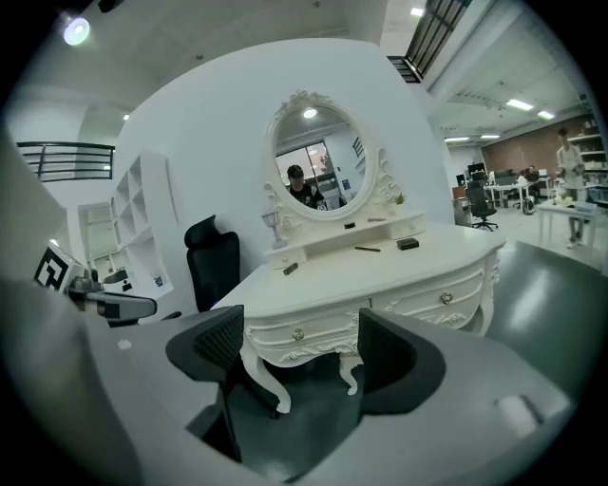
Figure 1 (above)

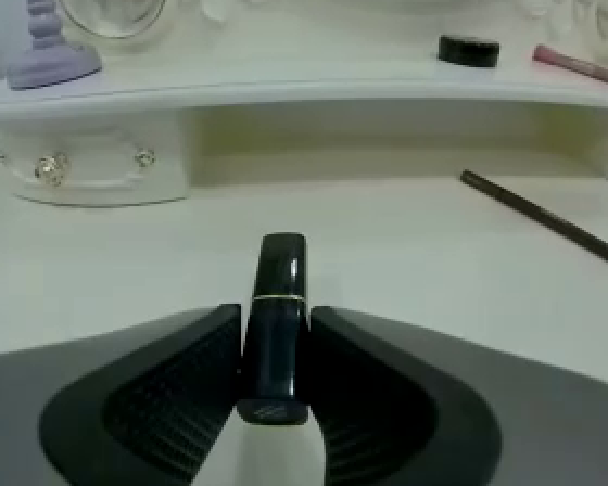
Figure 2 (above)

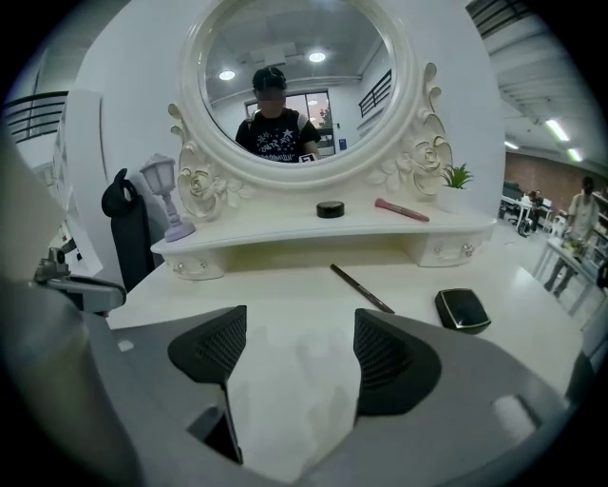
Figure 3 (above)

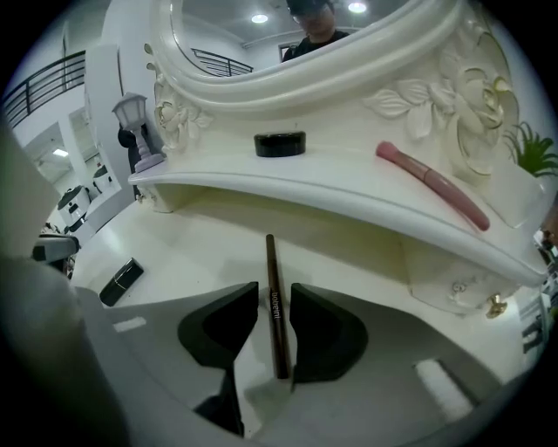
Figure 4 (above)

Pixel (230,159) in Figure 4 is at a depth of 12.2 cm.
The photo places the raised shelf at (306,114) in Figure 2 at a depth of 29.3 cm.
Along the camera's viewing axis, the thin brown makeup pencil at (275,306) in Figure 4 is 9.7 cm out.
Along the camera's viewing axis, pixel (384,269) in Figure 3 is 23.1 cm out.
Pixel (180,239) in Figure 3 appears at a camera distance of 25.3 cm.
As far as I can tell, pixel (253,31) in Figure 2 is 24.3 cm from the camera.
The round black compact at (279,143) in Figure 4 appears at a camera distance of 10.0 cm.
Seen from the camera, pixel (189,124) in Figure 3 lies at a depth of 21.5 cm.
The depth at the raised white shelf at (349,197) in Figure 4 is 5.4 cm.
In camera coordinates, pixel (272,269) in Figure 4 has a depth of 12.1 cm.
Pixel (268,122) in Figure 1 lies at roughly 69.1 cm from the camera.
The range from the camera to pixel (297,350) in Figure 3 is 13.7 cm.
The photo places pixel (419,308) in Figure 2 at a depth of 17.0 cm.
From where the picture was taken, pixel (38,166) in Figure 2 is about 17.7 cm away.
